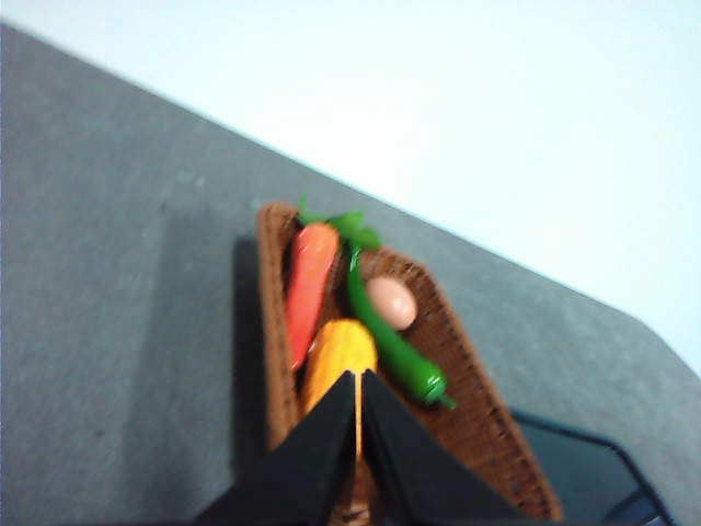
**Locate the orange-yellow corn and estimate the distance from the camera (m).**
[337, 359], 0.33 meters

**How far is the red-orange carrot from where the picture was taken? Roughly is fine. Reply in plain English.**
That's 0.40 meters.

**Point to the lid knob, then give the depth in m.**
I can't tell, because I don't see any lid knob.

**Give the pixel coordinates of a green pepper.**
[389, 341]

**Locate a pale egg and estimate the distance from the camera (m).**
[391, 301], 0.46 meters

